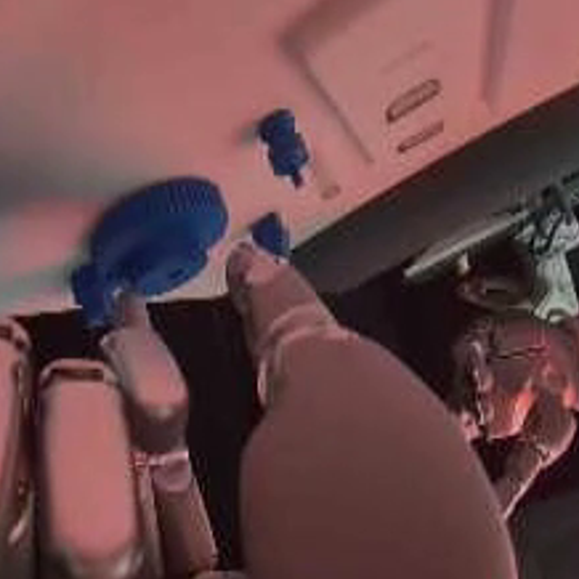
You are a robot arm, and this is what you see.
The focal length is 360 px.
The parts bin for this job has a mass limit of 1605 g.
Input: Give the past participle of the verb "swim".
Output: The past participle of "swim" is "swum".
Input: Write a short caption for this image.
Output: Robot fingers reach for blue plastic parts on a pale surface.
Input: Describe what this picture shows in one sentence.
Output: Robotic fingers reach toward a toothed blue wheel and smaller blue parts on a pale surface tinted pink, with another mechanical hand visible on the right.
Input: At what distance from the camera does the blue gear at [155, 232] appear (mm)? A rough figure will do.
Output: 125mm
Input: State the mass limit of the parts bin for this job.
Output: 1605 g
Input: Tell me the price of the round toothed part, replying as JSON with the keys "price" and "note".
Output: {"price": null, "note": "The price can't be told from the photo."}
